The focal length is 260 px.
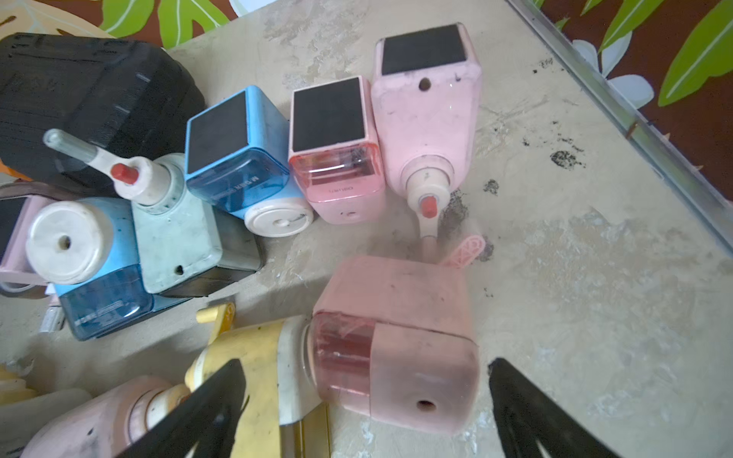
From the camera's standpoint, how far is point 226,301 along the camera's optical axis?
0.685 feet

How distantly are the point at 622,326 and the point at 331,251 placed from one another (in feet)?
0.652

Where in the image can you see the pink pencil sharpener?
[396,300]

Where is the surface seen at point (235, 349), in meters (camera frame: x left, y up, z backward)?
(0.075, -0.066, -0.149)

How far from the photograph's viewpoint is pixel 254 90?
0.517 ft

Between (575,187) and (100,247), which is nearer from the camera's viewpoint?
(100,247)

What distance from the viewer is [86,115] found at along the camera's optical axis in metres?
0.206

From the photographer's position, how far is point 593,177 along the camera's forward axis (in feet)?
0.637

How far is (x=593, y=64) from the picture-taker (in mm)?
278

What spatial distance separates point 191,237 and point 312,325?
0.330 feet

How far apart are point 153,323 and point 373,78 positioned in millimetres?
245

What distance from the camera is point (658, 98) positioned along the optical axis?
23.5 cm

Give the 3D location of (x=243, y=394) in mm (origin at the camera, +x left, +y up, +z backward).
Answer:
(46, -58, -96)

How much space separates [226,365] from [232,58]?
34.0cm

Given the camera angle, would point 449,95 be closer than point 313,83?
Yes

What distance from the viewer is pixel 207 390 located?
0.252 ft

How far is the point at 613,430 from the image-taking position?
147mm

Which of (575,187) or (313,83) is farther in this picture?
(313,83)
